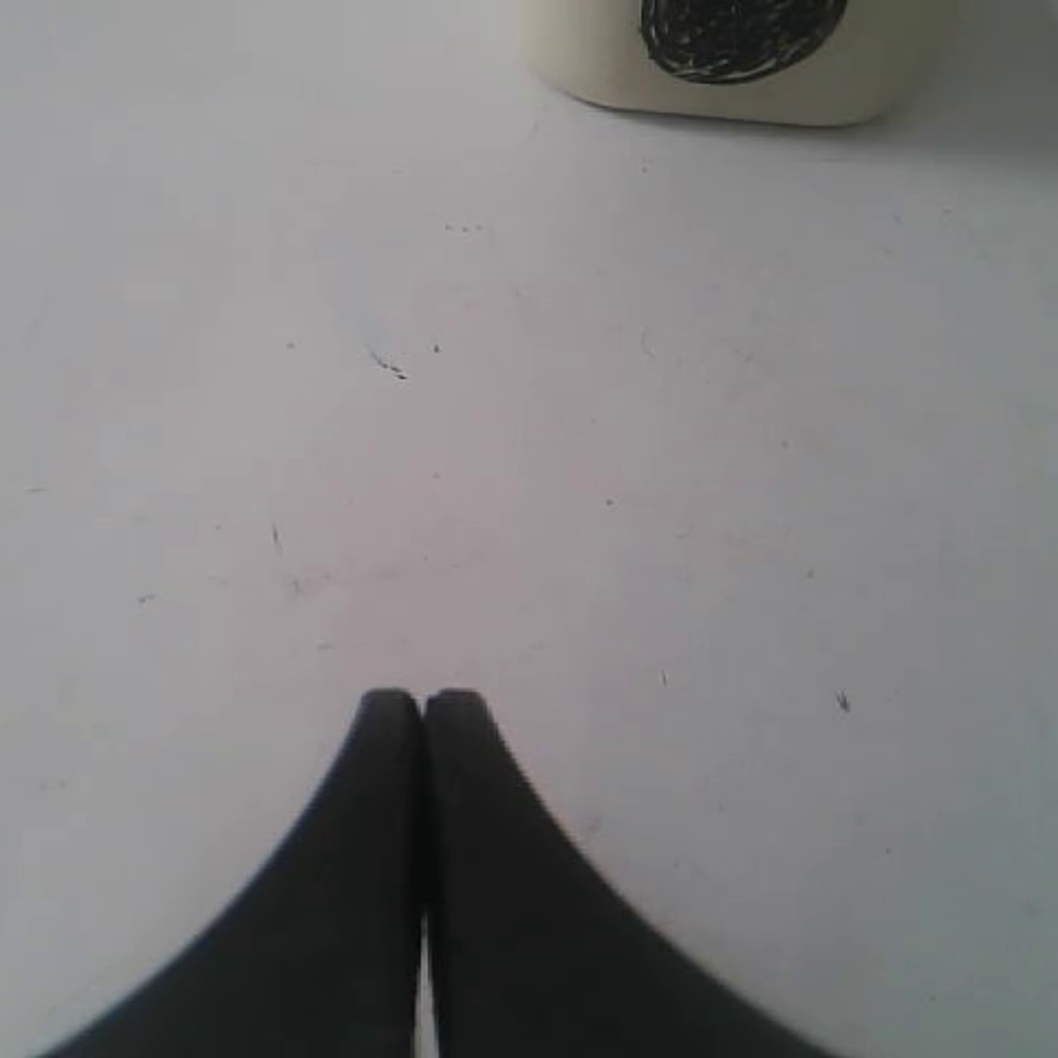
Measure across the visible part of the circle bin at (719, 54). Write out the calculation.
Real span ≈ 14.1 cm
Edge pixels: (530, 62), (926, 62)
Span in pixels = 926 - 530 = 396 px
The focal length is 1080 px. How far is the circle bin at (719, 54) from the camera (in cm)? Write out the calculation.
Depth = focal length · real span / span in pixels = 1080 · 14.1 / 396 = 38.5 cm
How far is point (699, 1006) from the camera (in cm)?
6.3
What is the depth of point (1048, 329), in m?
0.34
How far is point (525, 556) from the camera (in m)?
0.27
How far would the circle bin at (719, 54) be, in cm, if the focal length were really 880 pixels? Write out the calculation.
Depth = focal length · real span / span in pixels = 880 · 14.1 / 396 = 31.3 cm
